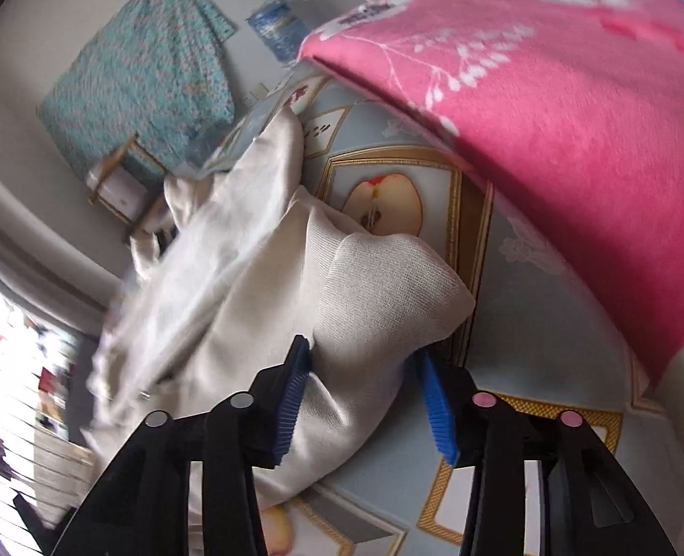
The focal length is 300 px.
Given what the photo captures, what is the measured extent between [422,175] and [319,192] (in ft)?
0.252

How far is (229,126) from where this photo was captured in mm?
1629

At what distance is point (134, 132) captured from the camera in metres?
1.372

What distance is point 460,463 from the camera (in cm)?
6.2

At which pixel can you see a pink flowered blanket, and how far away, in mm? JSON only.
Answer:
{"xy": [576, 120], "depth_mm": 109}

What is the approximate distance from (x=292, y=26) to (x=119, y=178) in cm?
135.7

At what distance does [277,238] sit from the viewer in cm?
16.8

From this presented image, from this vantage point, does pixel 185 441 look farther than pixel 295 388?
No

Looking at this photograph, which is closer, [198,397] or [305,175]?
[198,397]

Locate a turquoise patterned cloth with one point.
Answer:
(147, 57)

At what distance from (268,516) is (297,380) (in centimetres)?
9.5

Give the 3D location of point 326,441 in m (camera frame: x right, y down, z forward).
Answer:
(-0.007, 0.067, 0.110)

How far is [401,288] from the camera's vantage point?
9.8 centimetres

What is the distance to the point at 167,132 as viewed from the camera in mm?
1480

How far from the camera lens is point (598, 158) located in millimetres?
100

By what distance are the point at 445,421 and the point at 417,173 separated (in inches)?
5.40

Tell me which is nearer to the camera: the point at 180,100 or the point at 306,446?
the point at 306,446

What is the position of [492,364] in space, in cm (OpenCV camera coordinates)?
(5.7, 3.4, 10.0)

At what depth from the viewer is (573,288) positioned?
99mm
